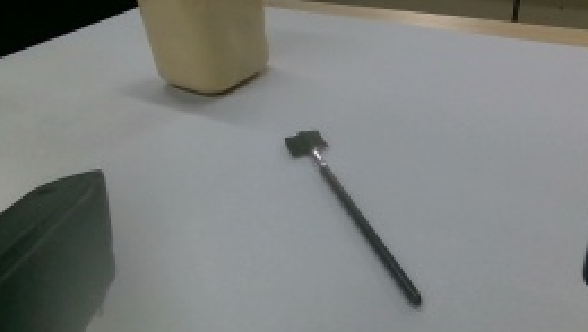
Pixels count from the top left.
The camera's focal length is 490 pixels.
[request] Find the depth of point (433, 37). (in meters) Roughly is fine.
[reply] ~0.47 meters
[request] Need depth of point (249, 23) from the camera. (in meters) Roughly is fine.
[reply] ~0.41 meters
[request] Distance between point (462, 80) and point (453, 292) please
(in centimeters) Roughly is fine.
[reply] ~22 centimeters
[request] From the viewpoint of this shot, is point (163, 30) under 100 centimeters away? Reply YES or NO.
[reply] YES
